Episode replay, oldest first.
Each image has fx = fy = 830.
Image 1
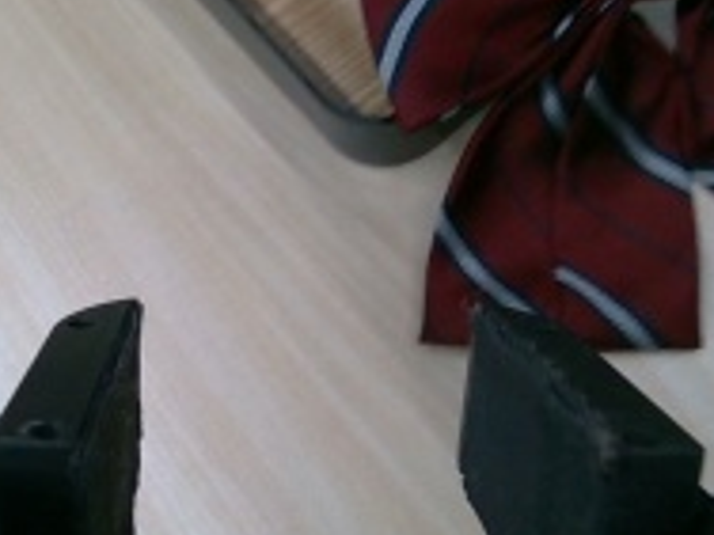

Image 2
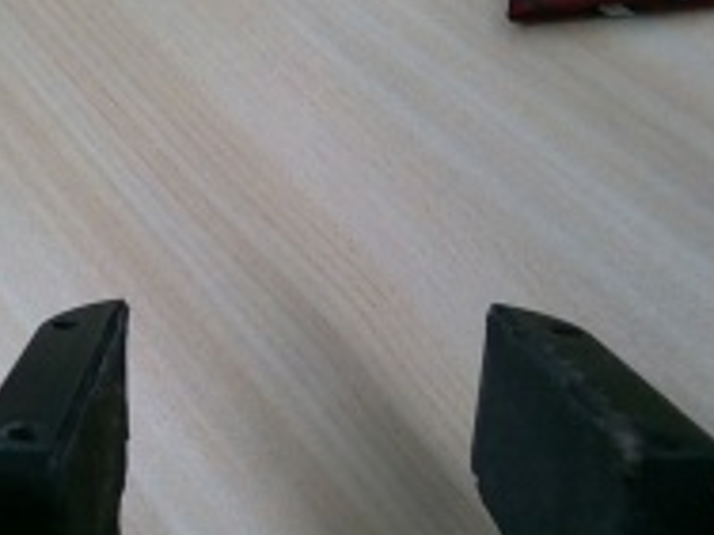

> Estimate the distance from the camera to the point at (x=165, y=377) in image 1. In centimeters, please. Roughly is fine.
21 centimeters.
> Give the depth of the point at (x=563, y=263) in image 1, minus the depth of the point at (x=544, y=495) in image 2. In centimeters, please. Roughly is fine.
12 centimeters.
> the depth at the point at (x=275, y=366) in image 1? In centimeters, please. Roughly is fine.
21 centimeters.
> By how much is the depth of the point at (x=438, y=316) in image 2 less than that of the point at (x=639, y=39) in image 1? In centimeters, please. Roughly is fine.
6 centimeters.
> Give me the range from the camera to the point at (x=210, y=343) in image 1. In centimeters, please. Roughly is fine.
21 centimeters.
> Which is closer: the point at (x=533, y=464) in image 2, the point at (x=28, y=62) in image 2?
The point at (x=533, y=464) in image 2.
